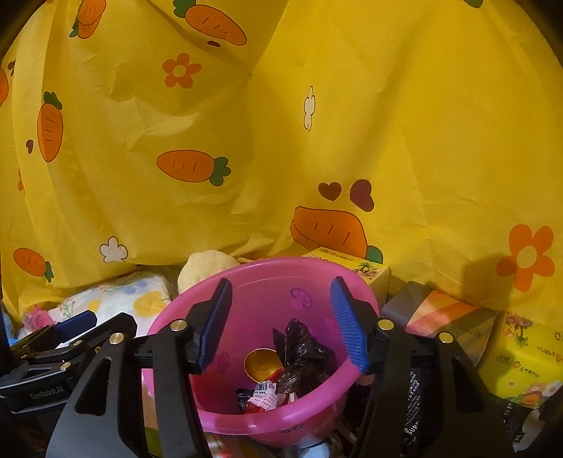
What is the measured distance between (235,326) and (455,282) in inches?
12.49

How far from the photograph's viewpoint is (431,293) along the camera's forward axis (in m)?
0.234

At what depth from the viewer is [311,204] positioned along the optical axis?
1.172 feet

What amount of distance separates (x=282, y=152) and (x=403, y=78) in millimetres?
272

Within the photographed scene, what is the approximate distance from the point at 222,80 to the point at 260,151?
0.187 meters

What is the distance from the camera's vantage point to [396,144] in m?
0.221

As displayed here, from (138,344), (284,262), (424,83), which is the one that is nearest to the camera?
(138,344)

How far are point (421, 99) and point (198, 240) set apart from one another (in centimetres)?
50.1

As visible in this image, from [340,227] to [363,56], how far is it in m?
0.275

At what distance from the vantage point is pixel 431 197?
0.687ft

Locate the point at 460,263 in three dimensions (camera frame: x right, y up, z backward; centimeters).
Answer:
(22.0, -4.0, -19.5)

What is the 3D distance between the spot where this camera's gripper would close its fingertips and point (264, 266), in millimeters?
176

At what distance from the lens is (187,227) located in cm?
47.7

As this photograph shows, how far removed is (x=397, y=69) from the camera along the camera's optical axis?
16.4cm

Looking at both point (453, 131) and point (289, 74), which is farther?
point (289, 74)

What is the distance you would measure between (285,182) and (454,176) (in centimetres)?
31.3

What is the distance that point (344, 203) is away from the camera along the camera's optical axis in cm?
32.7

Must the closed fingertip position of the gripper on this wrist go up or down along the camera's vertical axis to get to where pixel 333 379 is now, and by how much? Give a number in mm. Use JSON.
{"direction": "down", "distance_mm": 59}

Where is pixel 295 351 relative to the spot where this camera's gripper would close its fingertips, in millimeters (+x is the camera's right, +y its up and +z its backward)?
(19, -116, -116)

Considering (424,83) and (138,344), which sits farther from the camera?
(424,83)

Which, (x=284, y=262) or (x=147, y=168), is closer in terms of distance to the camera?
(x=284, y=262)

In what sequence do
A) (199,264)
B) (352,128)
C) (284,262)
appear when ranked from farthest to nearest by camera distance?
(199,264) > (284,262) > (352,128)

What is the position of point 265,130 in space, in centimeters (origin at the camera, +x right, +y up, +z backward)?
(-2.9, 21.0, -42.2)

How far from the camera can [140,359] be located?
60 mm

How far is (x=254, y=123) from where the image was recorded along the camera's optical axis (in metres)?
0.433

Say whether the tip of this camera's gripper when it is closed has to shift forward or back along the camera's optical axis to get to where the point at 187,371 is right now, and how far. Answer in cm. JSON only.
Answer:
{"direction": "back", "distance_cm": 7.1}

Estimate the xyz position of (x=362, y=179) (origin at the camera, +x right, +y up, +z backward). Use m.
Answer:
(0.117, 0.072, -0.287)
